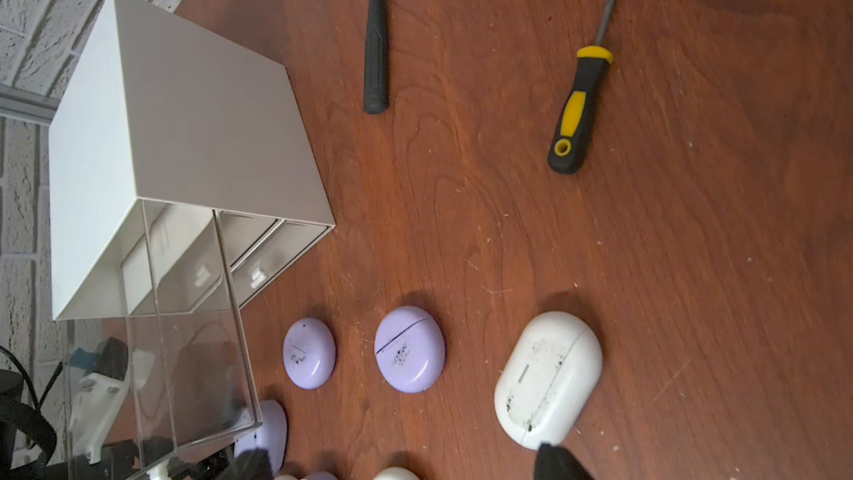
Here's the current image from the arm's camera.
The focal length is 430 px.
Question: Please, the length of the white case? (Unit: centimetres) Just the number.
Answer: 6.5

